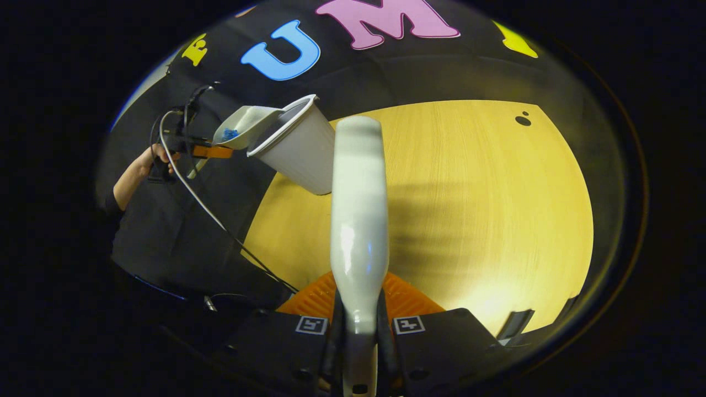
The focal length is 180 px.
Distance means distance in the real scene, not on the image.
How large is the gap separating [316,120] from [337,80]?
0.347 m

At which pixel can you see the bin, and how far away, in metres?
[300, 149], 0.337 metres

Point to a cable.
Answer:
[203, 204]

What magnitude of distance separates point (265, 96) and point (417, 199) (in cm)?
76.7

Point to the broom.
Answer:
(358, 220)

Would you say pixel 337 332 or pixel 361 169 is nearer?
pixel 337 332

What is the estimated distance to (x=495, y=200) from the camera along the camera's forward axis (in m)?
0.269

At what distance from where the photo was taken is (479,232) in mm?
263

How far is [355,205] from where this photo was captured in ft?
0.326

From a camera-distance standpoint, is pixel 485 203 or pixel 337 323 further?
pixel 485 203

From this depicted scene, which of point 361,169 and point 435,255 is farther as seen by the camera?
point 435,255

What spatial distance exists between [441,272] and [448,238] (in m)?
0.072

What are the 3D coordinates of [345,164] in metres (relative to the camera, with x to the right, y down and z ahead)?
(-0.006, -0.028, 0.108)

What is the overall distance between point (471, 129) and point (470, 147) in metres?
0.084

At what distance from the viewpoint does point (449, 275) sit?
25.3 cm

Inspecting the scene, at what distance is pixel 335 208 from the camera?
10.2 cm

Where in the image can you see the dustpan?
(245, 127)

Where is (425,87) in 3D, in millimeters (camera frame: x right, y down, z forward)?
(247, -451, 447)

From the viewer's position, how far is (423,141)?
1.391 ft

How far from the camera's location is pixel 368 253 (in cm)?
9.3

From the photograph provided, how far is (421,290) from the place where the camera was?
0.263m
